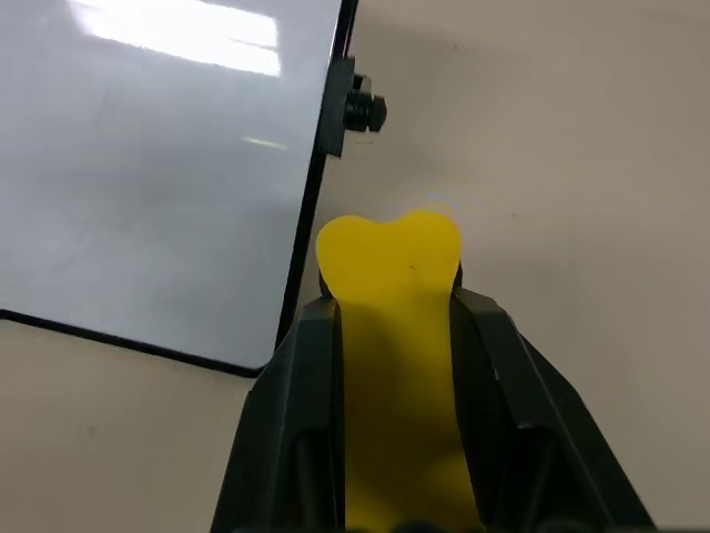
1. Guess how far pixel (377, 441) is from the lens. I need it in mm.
Approximately 86 millimetres.
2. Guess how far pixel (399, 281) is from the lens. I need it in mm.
Approximately 94 millimetres.
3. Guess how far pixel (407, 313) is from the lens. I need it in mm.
Approximately 92 millimetres.
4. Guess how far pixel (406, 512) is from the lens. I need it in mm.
Approximately 82 millimetres.
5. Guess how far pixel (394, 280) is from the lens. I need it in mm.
Approximately 95 millimetres.
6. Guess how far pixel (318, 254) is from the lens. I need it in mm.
Approximately 100 millimetres.
